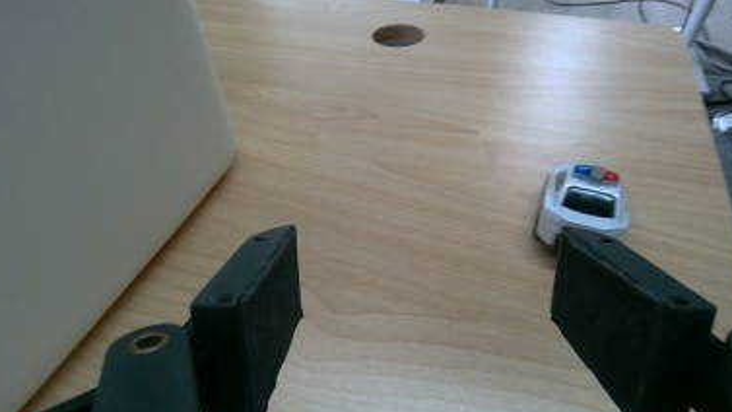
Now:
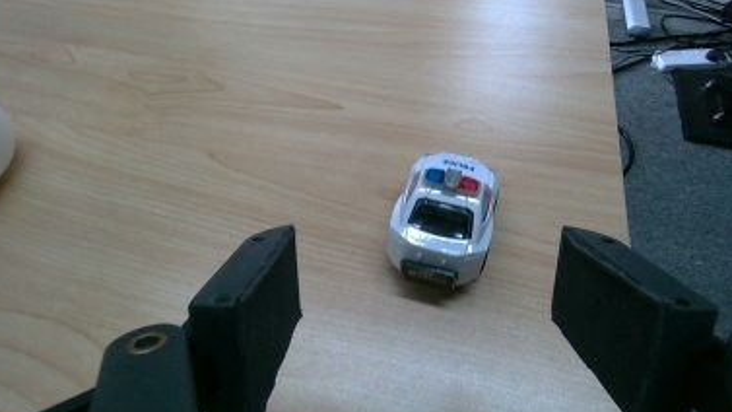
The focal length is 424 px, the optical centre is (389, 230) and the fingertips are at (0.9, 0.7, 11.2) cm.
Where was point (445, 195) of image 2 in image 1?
[591, 185]
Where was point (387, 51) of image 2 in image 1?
[506, 92]
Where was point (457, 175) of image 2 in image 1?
[601, 169]
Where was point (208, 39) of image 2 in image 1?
[360, 81]
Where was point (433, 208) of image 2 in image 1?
[583, 195]
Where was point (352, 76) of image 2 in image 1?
[480, 109]
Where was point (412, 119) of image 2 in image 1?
[536, 141]
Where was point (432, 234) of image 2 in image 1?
[583, 213]
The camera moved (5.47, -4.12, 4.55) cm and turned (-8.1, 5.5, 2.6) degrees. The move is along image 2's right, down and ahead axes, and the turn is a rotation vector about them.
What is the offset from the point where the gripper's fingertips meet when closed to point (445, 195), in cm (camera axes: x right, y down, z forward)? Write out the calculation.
In image 1: (591, 185)
Lens distortion: small
Without the rotation = (591, 185) rotated by (8.1, -5.5, -2.6) degrees = (544, 118)
Shift in x = 544 − 445 = 99 px
Pixels from centre = 544 − 389 = 155 px
Depth = (focal length × move right − pixels from centre × move ahead) ÷ shift = (424 × 5.47 − 155 × 4.55) ÷ 99 = (2319.28 − 705.25) ÷ 99 = 1614.03 ÷ 99 = 16.3 cm
Right of the camera = (x − centre x) × depth ÷ focal length = (445 − 389) × 16.3 ÷ 424 = 2.2 cm
Down from the camera = (y − centre y) × depth ÷ focal length = (195 − 230) × 16.3 ÷ 424 = -1.3 cm
From the fingertips = (right, down, depth) − fingertips = (2.2, -1.3, 16.3) − (0.9, 0.7, 11.2) = (1.3, -2.0, 5.1) cm
Would the fingertips close on that exact spot? no
